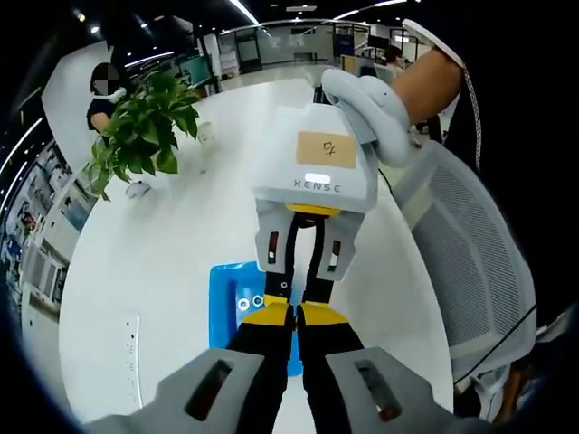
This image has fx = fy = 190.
the surface at (153, 149) depth:
37cm
the surface at (377, 316) depth:
25cm
the surface at (410, 322) depth:
23cm
the surface at (219, 295) depth:
27cm
the surface at (343, 173) depth:
8cm
the surface at (171, 197) depth:
47cm
the surface at (227, 255) depth (from camera):
34cm
Distance (the surface at (171, 197), the surface at (227, 255)):
29cm
